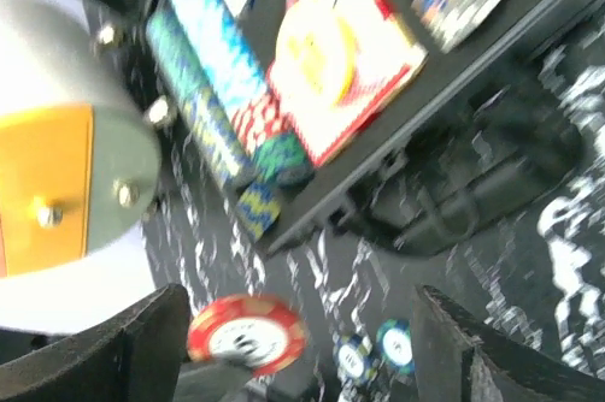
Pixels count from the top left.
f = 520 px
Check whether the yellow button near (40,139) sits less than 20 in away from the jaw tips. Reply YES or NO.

YES

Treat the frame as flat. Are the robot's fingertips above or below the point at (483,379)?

above

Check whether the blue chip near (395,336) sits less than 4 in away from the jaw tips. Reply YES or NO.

NO

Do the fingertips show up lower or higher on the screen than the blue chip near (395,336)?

higher

